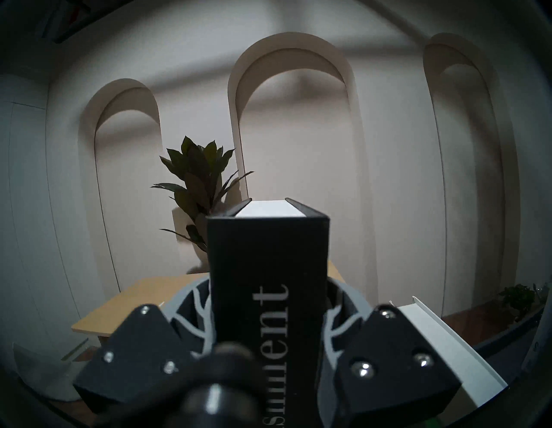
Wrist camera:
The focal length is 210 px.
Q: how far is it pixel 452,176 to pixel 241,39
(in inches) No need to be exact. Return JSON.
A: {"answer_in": 71}
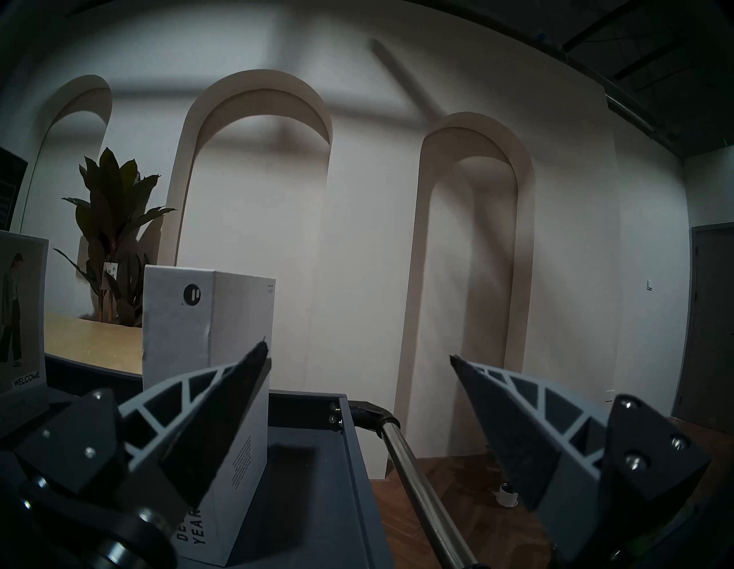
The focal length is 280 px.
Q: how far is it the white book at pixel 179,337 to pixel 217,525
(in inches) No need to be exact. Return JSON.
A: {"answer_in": 6}
